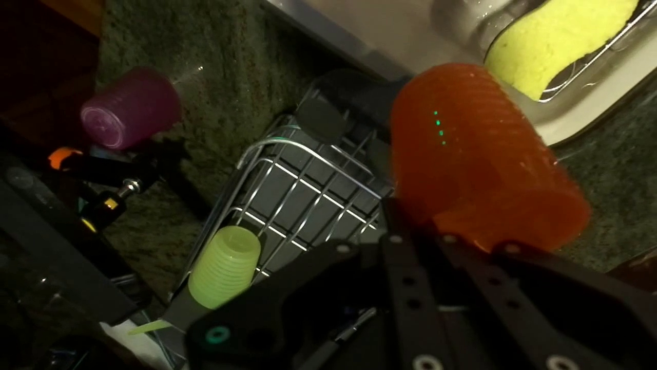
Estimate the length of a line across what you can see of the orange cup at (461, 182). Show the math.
True size: about 6.0 cm
Edge pixels: (412, 221), (533, 128)
Size in pixels = sqrt((533 - 412)^2 + (221 - 128)^2) = 153 px
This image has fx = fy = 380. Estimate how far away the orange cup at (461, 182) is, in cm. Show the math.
Distance from the camera = focal length * true size / size in pixels = 380 * 6.0 / 153 = 14.9 cm
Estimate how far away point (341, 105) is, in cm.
37.1
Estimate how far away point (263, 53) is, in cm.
38.9
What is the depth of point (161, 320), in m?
0.449
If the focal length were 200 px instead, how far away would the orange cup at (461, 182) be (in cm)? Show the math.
Distance from the camera = focal length * true size / size in pixels = 200 * 6.0 / 153 = 7.8 cm
